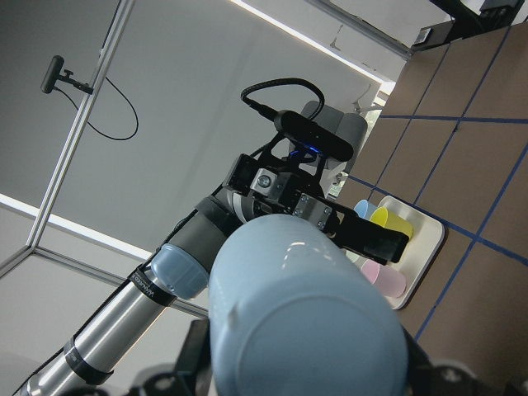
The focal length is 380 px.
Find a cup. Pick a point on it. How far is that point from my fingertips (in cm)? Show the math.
Where the fingertips would meet: at (293, 336), depth ≈ 16.0 cm
Cup: at (389, 280), depth ≈ 83.4 cm
Ahead = object depth - fingertip depth = 83.4 - 16.0 = 67.4 cm
Right of the fingertips ≈ 25.8 cm
Down from the fingertips ≈ 12.2 cm
Total distance = sqrt(ahead^2 + right^2 + down^2) = sqrt(67.4^2 + 25.8^2 + 12.2^2) = 73.2 cm
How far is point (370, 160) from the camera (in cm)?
129.8
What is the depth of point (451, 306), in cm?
71.2
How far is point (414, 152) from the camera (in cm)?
105.9
